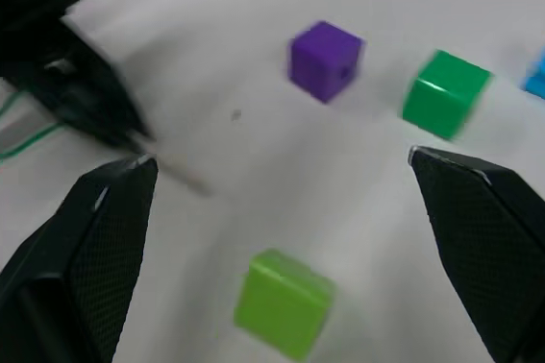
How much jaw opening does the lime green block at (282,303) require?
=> Looks like 3 cm.
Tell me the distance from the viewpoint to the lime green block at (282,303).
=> It's roughly 13 cm from the lens.
